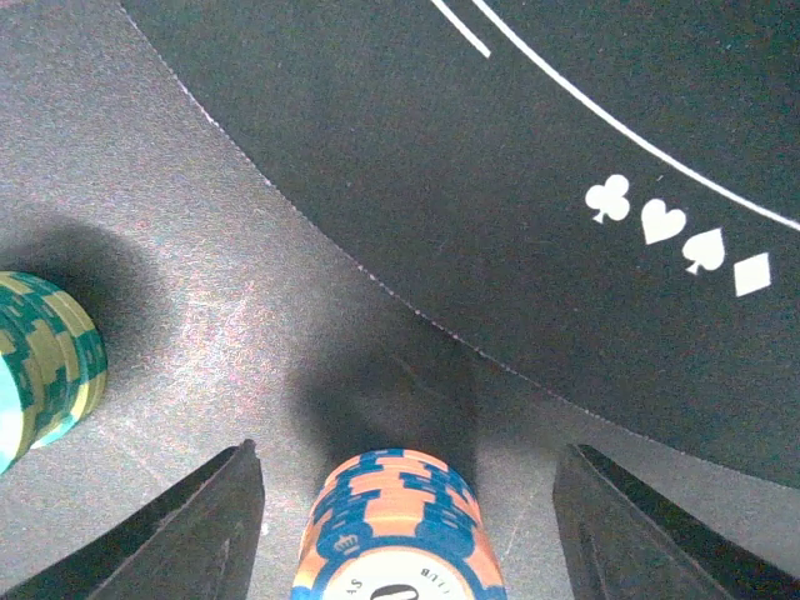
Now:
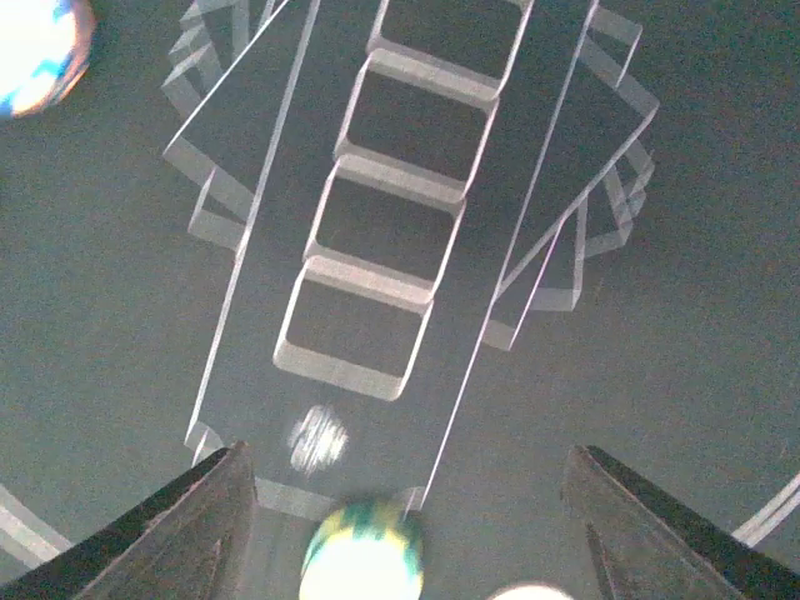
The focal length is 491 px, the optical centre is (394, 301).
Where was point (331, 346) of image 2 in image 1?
out of view
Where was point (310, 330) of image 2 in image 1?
out of view
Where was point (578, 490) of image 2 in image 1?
on the gripper
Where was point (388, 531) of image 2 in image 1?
out of view
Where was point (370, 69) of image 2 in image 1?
out of view
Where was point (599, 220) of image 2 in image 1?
out of view
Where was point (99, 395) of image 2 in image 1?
out of view
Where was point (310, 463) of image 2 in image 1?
out of view
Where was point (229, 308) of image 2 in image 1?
out of view
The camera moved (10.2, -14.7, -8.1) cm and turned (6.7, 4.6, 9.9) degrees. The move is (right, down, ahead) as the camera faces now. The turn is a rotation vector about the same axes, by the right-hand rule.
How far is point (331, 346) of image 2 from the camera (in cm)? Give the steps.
Match in image 1: out of view, so can't triangulate
Depth by eye ≈ 16.9 cm
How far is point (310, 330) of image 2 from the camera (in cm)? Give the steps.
Match in image 1: out of view, so can't triangulate
Depth by eye ≈ 16.8 cm
